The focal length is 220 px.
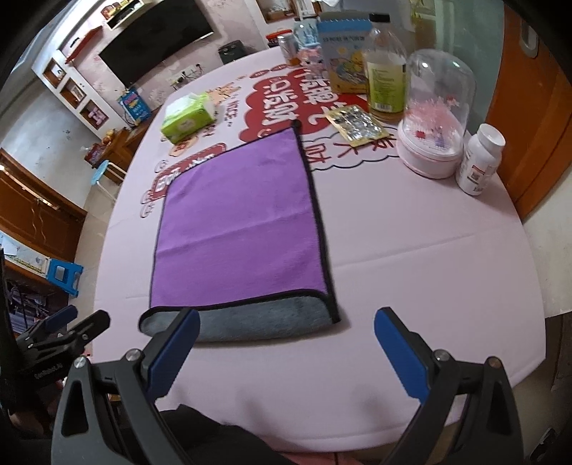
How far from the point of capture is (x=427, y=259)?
0.225 meters

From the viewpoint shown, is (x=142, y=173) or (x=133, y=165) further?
(x=133, y=165)

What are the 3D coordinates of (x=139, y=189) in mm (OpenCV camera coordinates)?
(-391, -151, 470)

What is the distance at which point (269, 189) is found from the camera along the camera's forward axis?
32.3cm

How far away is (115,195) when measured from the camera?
2061 millimetres

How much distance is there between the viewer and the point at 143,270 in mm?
354

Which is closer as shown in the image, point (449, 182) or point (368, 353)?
point (368, 353)

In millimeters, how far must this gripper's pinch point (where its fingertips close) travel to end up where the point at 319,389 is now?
152

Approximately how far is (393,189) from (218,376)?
34.8cm

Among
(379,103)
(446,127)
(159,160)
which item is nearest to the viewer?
(446,127)

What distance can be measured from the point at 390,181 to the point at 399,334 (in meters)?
0.251

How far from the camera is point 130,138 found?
174.8 centimetres

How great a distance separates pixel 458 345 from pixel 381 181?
0.240 metres

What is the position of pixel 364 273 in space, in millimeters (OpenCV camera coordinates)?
(90, 32, 243)

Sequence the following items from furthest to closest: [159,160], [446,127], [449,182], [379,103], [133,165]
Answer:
[133,165], [159,160], [379,103], [449,182], [446,127]

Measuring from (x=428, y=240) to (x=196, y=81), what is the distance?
104.6 centimetres

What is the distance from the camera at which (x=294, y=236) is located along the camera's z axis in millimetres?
282

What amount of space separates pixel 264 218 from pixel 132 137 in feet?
8.142

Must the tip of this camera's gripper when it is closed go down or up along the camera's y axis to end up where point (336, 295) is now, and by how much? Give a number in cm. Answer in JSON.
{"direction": "down", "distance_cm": 2.0}

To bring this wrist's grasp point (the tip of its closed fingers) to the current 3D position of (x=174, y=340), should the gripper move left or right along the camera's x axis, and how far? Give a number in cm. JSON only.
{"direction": "left", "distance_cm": 5.1}

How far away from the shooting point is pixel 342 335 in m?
0.224

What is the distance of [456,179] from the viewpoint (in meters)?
0.242

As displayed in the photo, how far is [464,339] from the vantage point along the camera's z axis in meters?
0.175

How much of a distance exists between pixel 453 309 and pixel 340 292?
14.4cm

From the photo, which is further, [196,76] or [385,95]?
[196,76]

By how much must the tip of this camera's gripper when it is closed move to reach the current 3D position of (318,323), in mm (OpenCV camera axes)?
(32, 46, 92)

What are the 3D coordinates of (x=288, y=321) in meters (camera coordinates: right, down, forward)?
(0.002, 0.083, 0.233)
